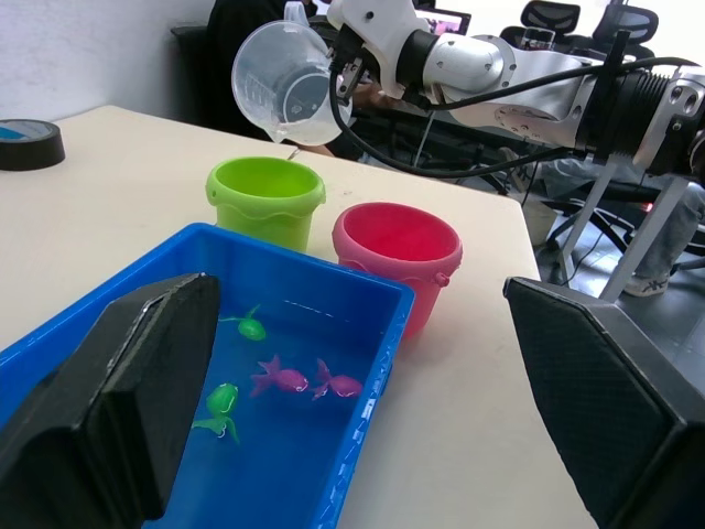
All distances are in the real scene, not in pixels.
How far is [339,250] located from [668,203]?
3.346 feet

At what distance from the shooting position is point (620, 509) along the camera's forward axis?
6.1 cm

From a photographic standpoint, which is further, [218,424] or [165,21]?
[165,21]

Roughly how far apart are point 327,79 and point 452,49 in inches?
4.21

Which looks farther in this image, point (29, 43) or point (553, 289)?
point (29, 43)

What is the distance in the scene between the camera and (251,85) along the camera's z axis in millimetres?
383

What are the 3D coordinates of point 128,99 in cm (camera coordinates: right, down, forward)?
(-45.1, -33.4, 85.3)

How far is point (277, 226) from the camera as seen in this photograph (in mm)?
368

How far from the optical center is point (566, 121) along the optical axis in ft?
0.932

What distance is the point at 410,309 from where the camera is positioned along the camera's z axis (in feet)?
0.918

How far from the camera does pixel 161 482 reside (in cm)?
6.4

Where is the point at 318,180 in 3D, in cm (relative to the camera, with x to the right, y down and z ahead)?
(-3.0, -7.3, 36.8)

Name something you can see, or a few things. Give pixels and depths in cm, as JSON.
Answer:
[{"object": "green bucket", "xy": [267, 198], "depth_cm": 35.6}, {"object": "cup", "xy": [284, 87], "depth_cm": 37.3}]

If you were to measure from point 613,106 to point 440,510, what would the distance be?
265 millimetres

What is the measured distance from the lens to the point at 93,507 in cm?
5.5

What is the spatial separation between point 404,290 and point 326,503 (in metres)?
0.154

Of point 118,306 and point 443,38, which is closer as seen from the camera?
point 118,306

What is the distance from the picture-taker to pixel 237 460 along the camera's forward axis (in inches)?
9.22
